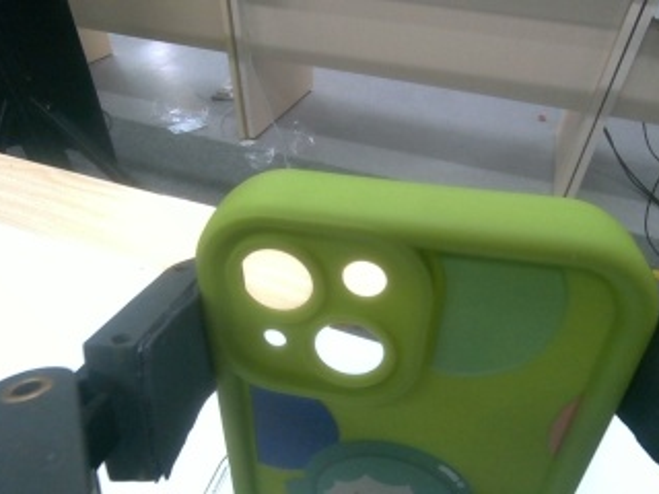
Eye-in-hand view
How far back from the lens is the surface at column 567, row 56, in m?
1.23 metres
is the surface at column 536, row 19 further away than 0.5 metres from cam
yes
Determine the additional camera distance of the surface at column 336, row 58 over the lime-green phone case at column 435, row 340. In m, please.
1.41 metres
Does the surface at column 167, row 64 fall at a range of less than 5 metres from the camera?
yes
